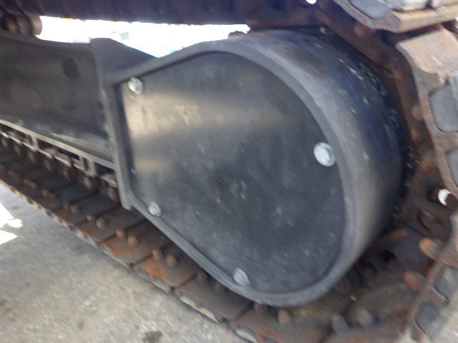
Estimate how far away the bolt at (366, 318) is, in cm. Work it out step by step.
Edge pixels: (356, 318), (375, 318)
Real span ~ 3.0 cm
Span in the image = 375 - 356 = 19 px
Focal length ~ 370 px
Depth = focal length * real span / span in the image = 370 * 3.0 / 19 = 58.4 cm
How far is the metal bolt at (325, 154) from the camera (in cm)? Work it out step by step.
Edge pixels: (319, 142), (328, 166)
Real span ~ 3.3 cm
Span in the image = sqrt((328 - 319)**2 + (166 - 142)**2) = 26 px
Depth = focal length * real span / span in the image = 370 * 3.3 / 26 = 47.0 cm
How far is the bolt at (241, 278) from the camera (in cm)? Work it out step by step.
Edge pixels: (235, 268), (248, 286)
Real span ~ 4.0 cm
Span in the image = sqrt((248 - 235)**2 + (286 - 268)**2) = 22 px
Depth = focal length * real span / span in the image = 370 * 4.0 / 22 = 67.3 cm
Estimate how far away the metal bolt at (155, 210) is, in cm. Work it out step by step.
Edge pixels: (154, 202), (154, 216)
Real span ~ 3.0 cm
Span in the image = 216 - 202 = 14 px
Depth = focal length * real span / span in the image = 370 * 3.0 / 14 = 79.3 cm
